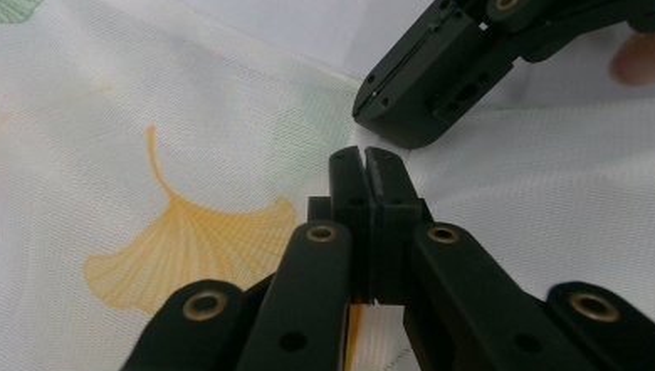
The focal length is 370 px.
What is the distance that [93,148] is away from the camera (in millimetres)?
112

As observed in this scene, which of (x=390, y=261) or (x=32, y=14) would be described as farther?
(x=32, y=14)

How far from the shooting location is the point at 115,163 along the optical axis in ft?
0.361

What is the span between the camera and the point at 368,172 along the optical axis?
88mm

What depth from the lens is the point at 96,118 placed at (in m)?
0.115

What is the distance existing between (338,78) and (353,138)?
2.5cm

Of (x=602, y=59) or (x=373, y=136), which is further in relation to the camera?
(x=602, y=59)

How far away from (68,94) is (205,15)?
0.174ft

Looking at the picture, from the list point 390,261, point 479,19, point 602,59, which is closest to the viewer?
point 390,261

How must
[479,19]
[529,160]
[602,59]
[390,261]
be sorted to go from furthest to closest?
[602,59]
[529,160]
[479,19]
[390,261]

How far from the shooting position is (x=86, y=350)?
0.091m

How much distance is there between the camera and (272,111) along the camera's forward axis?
120mm

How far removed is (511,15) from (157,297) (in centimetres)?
11.0

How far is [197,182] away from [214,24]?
62 millimetres

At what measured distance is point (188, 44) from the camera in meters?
0.128

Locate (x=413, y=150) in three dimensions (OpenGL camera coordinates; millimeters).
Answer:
(28, 11, -118)

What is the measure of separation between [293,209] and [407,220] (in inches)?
1.84

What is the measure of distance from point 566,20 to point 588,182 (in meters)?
0.059

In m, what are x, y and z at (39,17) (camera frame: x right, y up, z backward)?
(-0.099, 0.058, -0.128)

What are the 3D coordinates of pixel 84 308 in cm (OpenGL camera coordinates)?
(-6.3, -3.2, -9.5)

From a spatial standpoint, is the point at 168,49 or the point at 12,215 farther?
the point at 168,49

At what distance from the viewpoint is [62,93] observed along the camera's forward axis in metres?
0.118

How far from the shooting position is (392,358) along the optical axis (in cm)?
9.2
